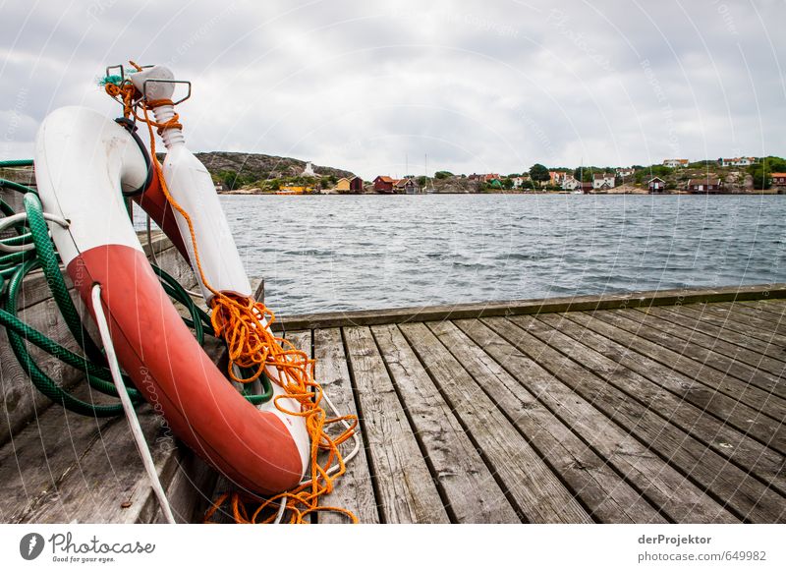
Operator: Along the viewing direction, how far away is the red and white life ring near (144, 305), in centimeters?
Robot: 94.2 cm
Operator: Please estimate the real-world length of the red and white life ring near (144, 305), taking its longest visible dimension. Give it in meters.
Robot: 0.700 m
